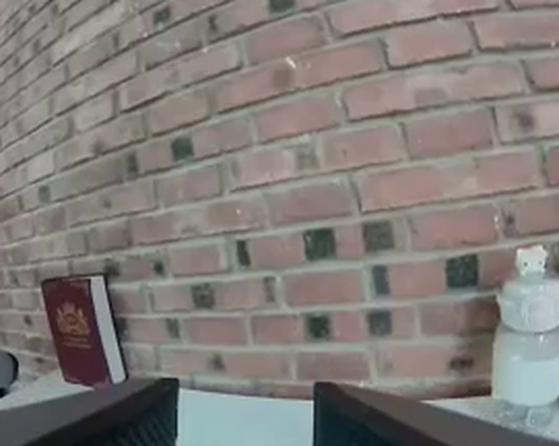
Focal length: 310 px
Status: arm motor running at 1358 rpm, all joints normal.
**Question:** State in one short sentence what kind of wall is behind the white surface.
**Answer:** A red brick wall is behind the white surface.

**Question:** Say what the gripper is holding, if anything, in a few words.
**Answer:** Nothing.

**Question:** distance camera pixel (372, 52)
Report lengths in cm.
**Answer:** 37.0 cm

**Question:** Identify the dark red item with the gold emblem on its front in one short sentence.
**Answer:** It looks like a passport or a small book with a passport-style cover.

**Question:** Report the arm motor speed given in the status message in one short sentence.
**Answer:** The arm motor speed is 1358 rpm.

